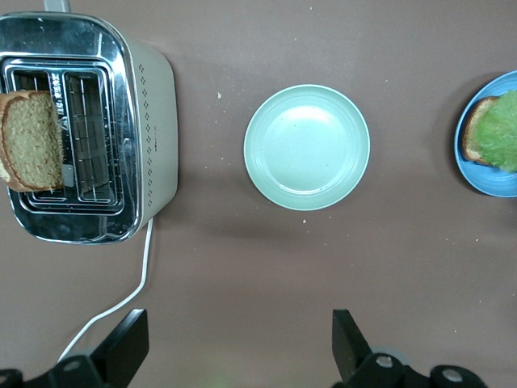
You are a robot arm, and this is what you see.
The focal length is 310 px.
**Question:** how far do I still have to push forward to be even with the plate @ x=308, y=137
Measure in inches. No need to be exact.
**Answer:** About 14in.

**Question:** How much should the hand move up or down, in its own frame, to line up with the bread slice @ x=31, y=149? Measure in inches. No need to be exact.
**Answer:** 4in up.

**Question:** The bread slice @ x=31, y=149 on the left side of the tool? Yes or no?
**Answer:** Yes.

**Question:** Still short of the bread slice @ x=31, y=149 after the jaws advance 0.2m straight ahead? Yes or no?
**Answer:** No.

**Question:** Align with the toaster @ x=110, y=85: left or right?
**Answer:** Left.

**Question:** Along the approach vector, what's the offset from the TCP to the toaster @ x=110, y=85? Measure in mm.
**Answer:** About 175mm.

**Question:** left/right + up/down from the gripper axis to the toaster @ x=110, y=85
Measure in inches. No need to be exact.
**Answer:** 6in left, then 6in up.

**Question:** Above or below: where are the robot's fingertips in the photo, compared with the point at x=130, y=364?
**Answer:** Above.

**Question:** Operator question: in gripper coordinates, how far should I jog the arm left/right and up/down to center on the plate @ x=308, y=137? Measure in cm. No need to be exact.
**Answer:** 9cm right, then 13cm up.

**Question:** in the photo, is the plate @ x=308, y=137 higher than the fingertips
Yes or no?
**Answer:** Yes.

